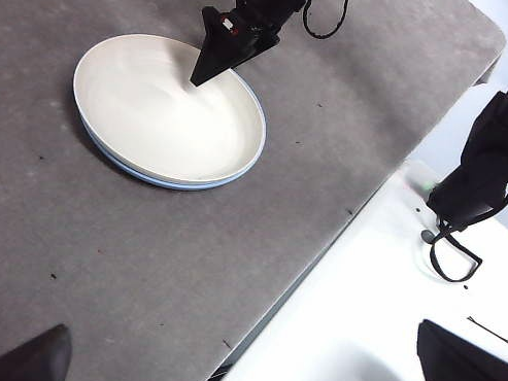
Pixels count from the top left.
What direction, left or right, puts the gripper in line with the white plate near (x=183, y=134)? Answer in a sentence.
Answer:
In the photo, the white plate near (x=183, y=134) is found to the left of the gripper.
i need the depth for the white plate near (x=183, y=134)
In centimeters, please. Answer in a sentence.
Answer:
The white plate near (x=183, y=134) appears at a camera distance of 50.9 cm.
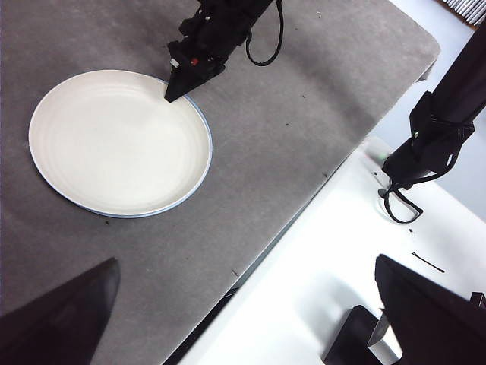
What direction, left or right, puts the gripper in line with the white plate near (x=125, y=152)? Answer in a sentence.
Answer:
In the photo, the white plate near (x=125, y=152) is found to the left of the gripper.
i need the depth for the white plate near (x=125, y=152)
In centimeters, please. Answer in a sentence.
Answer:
The white plate near (x=125, y=152) appears at a camera distance of 44.6 cm.
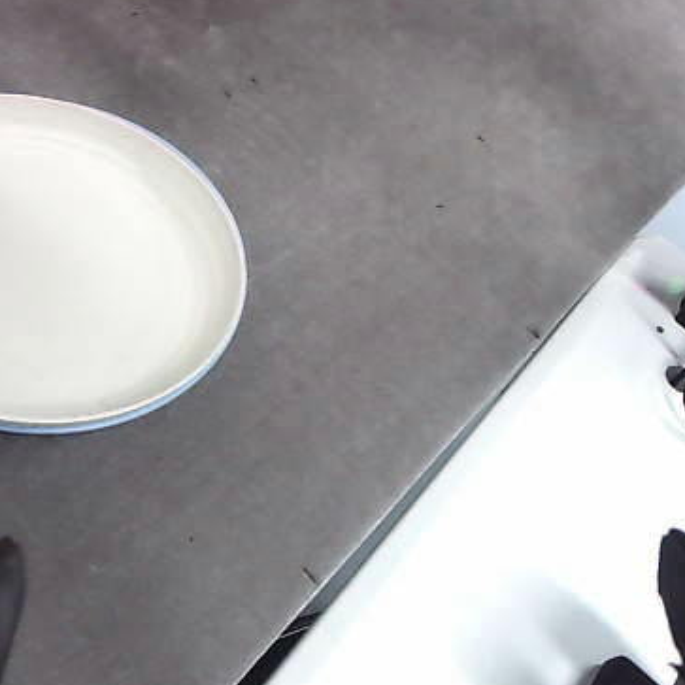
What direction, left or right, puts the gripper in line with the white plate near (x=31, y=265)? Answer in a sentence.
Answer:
In the photo, the white plate near (x=31, y=265) is found to the left of the gripper.
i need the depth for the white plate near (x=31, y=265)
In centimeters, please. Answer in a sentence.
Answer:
The white plate near (x=31, y=265) appears at a camera distance of 44.8 cm.
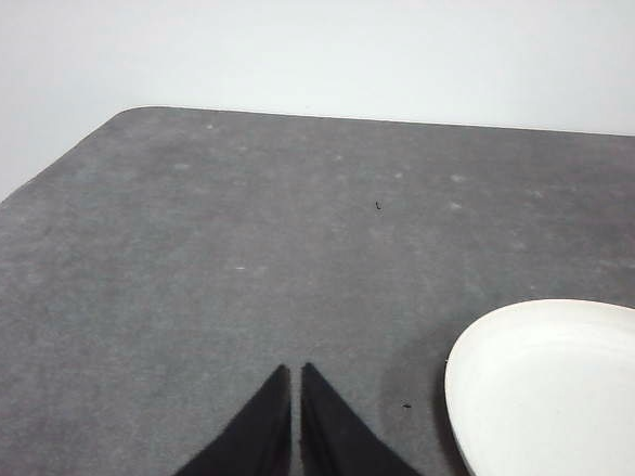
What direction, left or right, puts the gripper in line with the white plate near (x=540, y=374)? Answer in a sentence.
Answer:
In the photo, the white plate near (x=540, y=374) is found to the right of the gripper.
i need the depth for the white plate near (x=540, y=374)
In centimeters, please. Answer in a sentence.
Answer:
The white plate near (x=540, y=374) appears at a camera distance of 29.7 cm.
